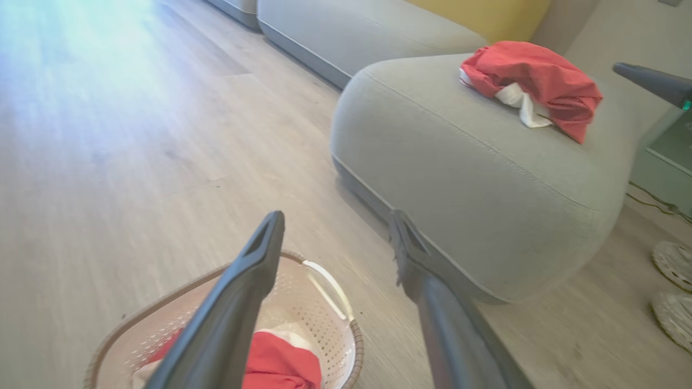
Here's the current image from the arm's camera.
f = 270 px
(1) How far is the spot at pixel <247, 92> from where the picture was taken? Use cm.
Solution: 110.3 cm
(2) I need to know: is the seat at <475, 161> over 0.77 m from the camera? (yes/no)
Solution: no
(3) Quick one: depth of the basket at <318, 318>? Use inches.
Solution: 17.5 in
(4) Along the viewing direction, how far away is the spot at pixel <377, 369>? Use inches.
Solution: 18.5 in
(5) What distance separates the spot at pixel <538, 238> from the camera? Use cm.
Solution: 40.1 cm
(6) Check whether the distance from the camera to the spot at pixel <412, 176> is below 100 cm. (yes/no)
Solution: yes
